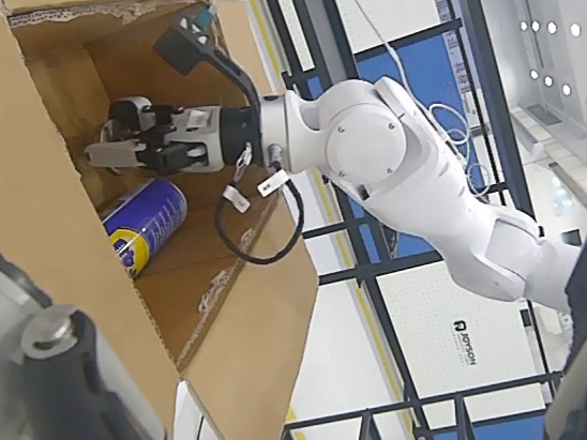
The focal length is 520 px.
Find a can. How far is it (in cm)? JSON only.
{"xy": [140, 223], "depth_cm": 47.4}
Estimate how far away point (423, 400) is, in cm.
188.9
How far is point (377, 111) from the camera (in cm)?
46.0
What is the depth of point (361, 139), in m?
0.460
